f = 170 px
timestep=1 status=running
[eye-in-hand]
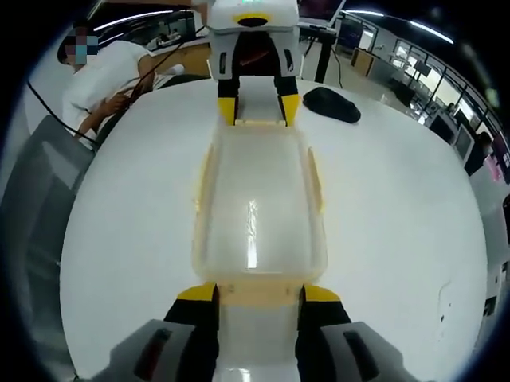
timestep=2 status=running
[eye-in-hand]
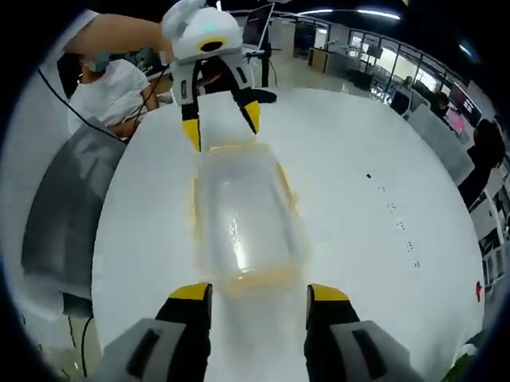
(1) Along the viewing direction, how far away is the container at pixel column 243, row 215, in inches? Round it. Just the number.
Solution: 10
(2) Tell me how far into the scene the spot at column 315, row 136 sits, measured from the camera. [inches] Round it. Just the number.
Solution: 14
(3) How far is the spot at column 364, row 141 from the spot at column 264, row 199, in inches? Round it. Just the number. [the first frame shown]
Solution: 8
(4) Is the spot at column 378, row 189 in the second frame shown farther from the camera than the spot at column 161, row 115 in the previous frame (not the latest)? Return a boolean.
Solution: True
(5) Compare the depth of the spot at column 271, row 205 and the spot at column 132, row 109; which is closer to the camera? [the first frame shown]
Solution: spot at column 271, row 205
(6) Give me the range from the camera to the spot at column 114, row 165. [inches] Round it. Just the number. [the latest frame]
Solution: 13
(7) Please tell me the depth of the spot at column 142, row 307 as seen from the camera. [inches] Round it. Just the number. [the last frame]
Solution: 7
